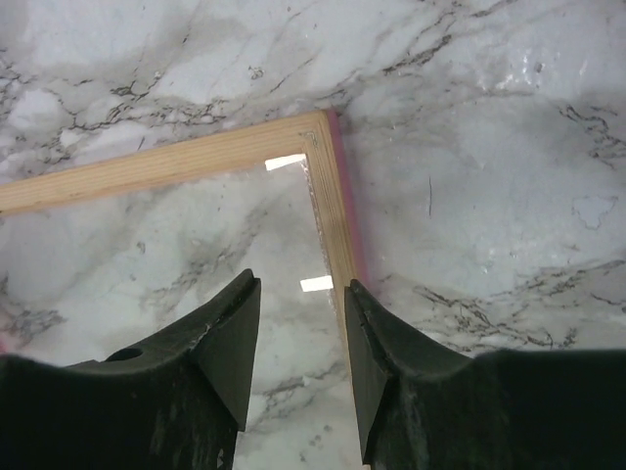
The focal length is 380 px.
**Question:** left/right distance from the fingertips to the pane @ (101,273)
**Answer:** left: 140 millimeters

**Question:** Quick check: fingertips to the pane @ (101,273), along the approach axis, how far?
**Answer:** 68 millimeters

